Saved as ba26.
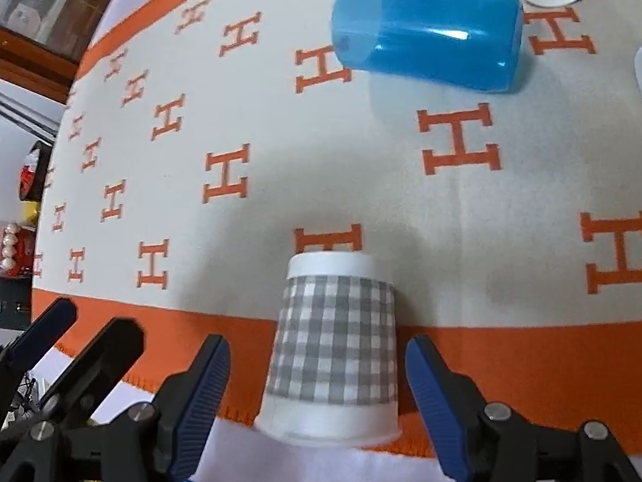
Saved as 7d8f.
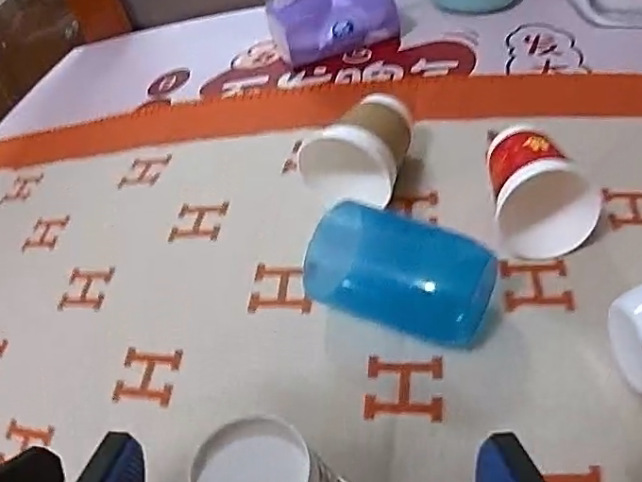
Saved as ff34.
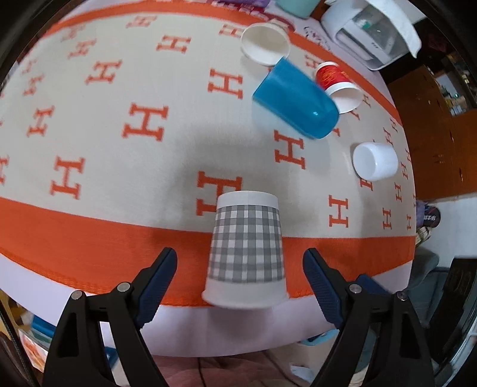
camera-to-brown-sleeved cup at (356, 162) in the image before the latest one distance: 41.3 cm
